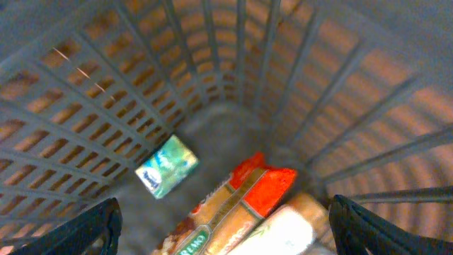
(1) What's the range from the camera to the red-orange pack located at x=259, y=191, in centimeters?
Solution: Roughly 26.2 centimeters.
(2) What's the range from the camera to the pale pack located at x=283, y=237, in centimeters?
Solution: Roughly 25.5 centimeters.
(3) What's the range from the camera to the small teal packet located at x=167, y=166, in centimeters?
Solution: Roughly 32.6 centimeters.
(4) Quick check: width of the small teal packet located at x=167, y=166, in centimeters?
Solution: Roughly 8.0 centimeters.
